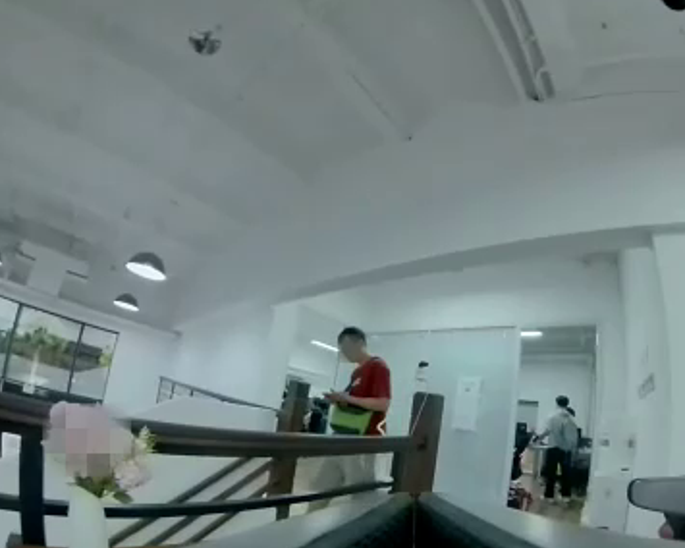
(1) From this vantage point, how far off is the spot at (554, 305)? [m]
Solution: 2.74
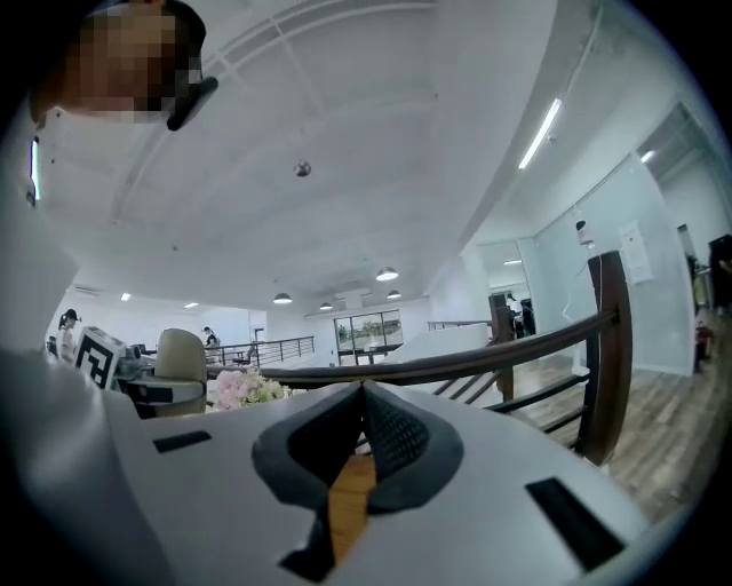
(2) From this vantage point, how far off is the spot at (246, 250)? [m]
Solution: 3.78
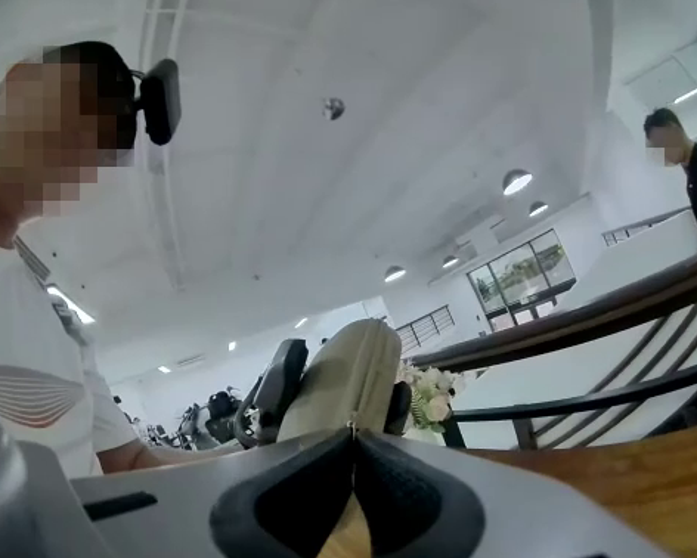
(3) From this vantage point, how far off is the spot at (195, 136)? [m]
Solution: 1.91
